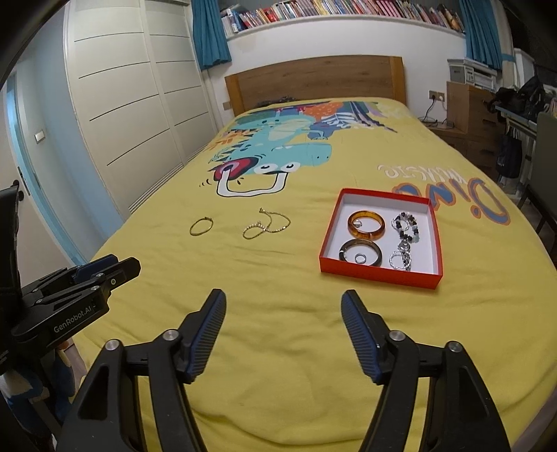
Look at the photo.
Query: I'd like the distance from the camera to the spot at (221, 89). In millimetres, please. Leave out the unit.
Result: 1667
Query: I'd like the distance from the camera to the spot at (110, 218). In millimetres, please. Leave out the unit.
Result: 1004
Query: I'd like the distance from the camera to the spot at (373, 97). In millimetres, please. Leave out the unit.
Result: 1261
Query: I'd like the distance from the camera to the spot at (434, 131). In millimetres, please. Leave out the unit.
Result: 1196
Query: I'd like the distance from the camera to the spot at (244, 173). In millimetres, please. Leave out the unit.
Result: 718
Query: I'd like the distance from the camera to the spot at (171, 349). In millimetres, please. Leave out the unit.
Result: 65
